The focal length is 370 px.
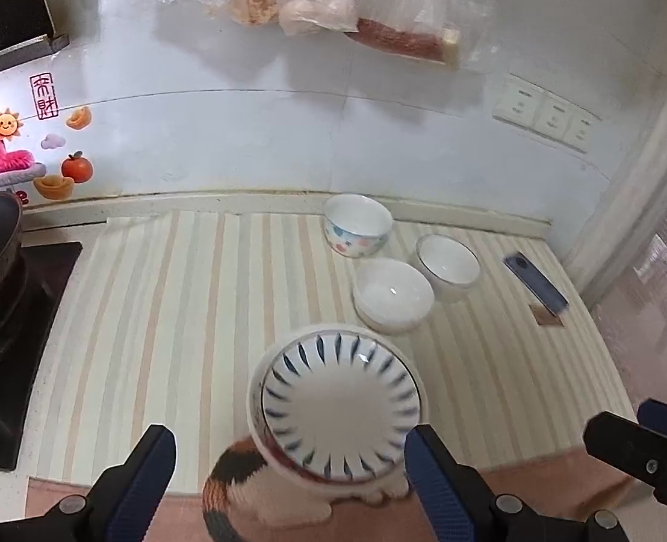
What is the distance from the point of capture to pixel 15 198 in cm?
37.6

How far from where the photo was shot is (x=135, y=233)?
0.564 metres

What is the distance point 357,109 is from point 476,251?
0.359 metres

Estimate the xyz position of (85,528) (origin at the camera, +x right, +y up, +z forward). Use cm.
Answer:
(-5.3, -5.5, 5.1)

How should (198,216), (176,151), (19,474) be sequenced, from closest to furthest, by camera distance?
(19,474)
(176,151)
(198,216)

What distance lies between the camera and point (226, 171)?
59.4 cm

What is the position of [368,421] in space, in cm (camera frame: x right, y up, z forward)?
(4.3, -17.3, 40.2)

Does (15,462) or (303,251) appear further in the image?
(303,251)

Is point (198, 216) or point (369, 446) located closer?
point (369, 446)

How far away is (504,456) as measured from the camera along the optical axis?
1.331 ft

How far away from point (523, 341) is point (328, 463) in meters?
0.400

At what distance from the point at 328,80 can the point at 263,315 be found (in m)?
0.366

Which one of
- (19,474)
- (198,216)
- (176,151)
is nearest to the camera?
(19,474)

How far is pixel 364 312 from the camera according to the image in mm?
511

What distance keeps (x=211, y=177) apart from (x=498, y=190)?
22.28 inches

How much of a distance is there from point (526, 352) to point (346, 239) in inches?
13.80

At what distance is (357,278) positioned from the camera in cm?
52.7

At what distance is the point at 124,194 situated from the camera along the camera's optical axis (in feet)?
1.867

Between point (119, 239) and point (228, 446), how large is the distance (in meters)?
0.405

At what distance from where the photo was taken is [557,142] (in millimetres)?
629

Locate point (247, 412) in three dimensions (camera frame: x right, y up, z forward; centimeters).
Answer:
(-8.9, -14.7, 35.7)

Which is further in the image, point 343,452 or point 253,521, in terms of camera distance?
point 343,452

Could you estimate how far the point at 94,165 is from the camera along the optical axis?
1.679ft
